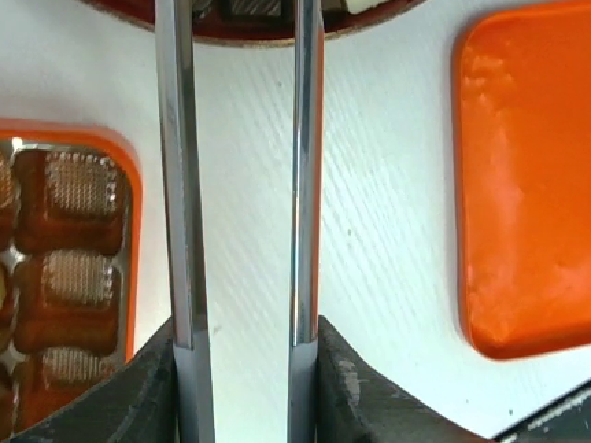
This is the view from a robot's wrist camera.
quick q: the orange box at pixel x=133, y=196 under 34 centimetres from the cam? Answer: yes
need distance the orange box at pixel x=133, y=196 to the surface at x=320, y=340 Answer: approximately 12.9 centimetres
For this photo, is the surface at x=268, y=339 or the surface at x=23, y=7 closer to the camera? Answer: the surface at x=23, y=7
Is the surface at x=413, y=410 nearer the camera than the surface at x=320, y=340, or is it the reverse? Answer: the surface at x=413, y=410
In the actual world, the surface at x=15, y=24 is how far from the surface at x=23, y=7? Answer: approximately 0.8 centimetres
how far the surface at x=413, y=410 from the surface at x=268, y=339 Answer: approximately 22.9 centimetres
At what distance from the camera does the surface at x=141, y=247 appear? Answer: approximately 28.4 centimetres
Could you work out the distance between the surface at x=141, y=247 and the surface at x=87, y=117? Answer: approximately 6.6 centimetres
